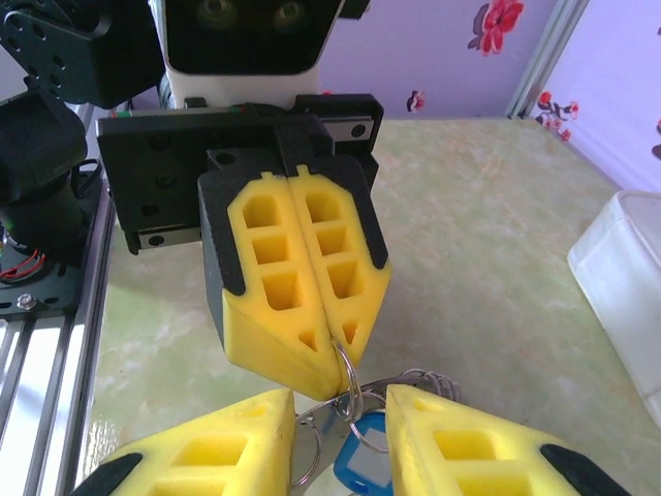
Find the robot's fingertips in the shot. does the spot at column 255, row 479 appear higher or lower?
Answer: lower
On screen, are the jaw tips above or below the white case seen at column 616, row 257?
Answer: below
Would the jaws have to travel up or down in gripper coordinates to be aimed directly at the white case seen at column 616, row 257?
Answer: down
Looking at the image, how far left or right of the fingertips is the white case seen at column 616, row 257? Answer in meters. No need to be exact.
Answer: right 0.29 m
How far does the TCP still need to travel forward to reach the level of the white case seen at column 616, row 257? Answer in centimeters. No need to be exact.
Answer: about 30 cm
